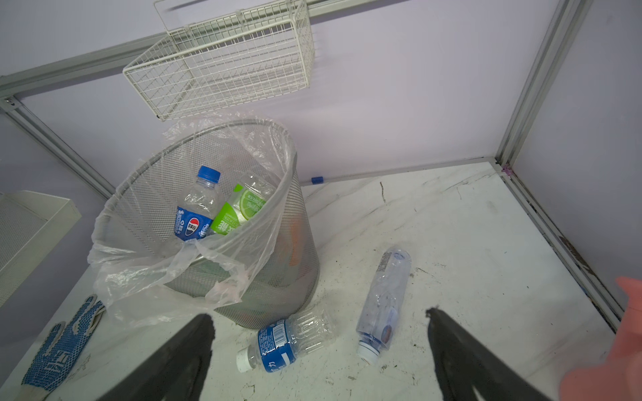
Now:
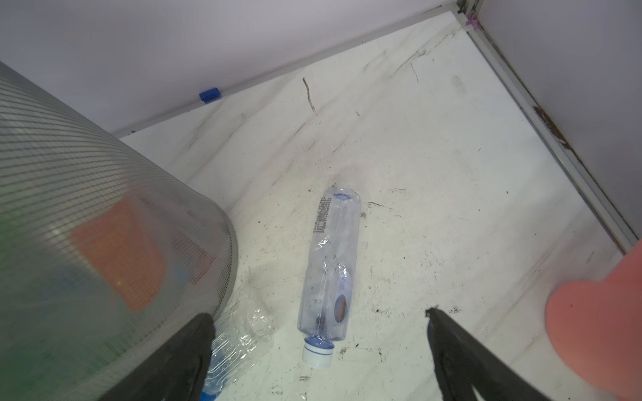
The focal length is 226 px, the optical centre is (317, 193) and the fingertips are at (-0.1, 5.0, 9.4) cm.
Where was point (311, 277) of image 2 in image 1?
[367, 307]
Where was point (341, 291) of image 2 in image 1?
[388, 322]
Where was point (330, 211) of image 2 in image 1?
[389, 262]
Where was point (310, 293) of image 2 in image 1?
[365, 318]
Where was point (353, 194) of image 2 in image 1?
[407, 256]
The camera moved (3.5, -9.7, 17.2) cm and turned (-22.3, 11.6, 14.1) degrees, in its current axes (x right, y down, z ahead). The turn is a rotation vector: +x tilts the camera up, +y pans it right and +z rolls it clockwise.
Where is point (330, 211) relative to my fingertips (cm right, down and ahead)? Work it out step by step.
Same point in image 1: (389, 262)
Lens distortion: small, but non-square pixels can throw off triangulation
Depth by eye: about 26.6 cm
Right of the camera: about 1.6 cm
Down from the camera: about 1.9 cm
Offset = (right, down, depth) - fingertips = (1.6, 1.9, 26.6) - (-0.1, 5.0, 9.4) = (1.7, -3.1, 17.2) cm
Between the fingers? no
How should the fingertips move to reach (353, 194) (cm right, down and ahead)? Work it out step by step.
Same point in image 1: (407, 256)
Lens distortion: small, but non-square pixels can throw off triangulation
Depth by eye: about 28.0 cm
Right of the camera = (x - centre x) * depth / focal length = (353 - 317) * 28.0 / 226 = 4.5 cm
Down from the camera = (y - centre y) * depth / focal length = (194 - 193) * 28.0 / 226 = 0.1 cm
Offset = (right, down, depth) - fingertips = (4.5, 0.1, 28.0) - (-0.1, 5.0, 9.4) = (4.6, -4.9, 18.6) cm
Between the fingers? no
